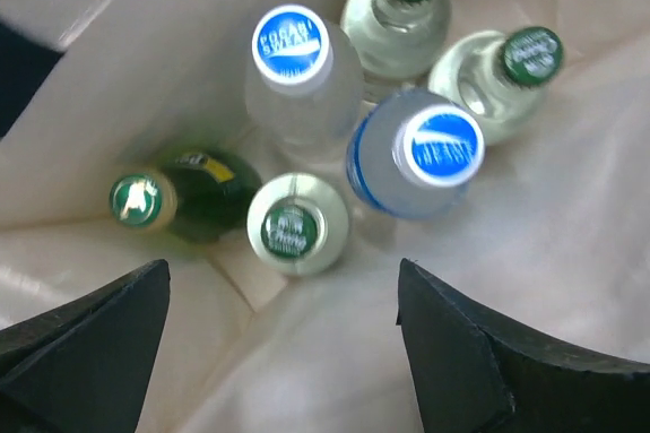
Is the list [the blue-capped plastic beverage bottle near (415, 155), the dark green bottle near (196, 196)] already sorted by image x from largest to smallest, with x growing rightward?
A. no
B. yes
B
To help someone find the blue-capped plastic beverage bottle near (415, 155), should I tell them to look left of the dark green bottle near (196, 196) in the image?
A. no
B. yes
A
